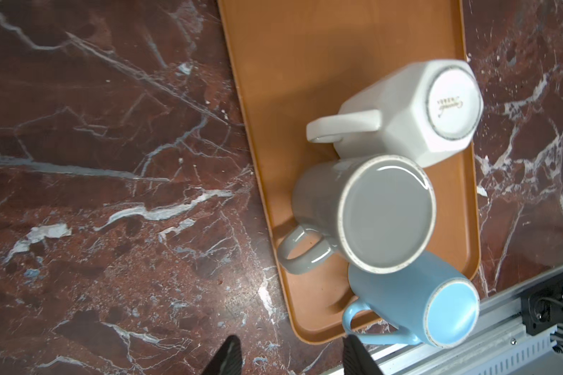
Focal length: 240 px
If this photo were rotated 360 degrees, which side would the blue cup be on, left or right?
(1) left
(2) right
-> 2
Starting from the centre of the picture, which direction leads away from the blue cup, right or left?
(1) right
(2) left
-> 2
